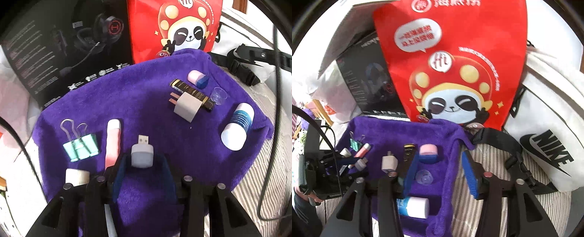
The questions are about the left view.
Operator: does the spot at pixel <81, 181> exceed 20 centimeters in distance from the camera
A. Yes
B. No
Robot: B
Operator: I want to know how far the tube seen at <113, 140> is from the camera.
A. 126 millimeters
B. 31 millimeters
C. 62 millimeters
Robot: A
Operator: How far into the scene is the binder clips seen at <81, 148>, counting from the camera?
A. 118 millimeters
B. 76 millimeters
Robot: A
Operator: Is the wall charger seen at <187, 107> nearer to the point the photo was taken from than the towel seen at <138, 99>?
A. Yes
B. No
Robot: A
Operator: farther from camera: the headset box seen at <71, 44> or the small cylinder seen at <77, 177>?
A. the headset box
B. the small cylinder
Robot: A
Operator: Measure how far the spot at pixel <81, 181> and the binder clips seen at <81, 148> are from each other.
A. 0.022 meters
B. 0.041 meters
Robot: B
